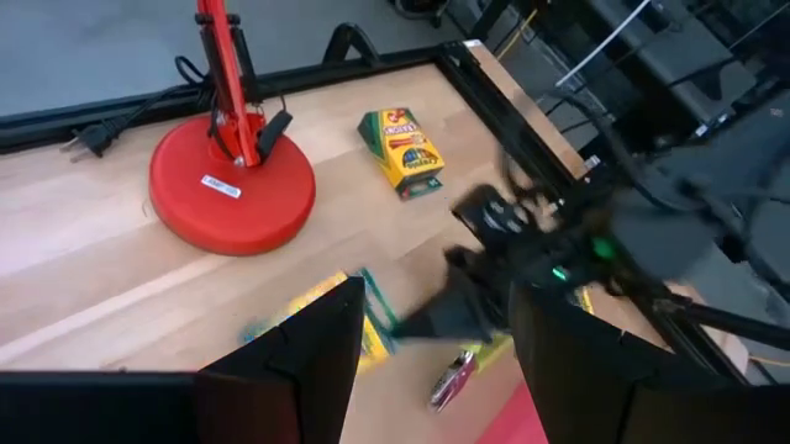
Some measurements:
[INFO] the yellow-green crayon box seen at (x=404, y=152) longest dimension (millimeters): 119
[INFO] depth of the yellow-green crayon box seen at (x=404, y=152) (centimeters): 48.8
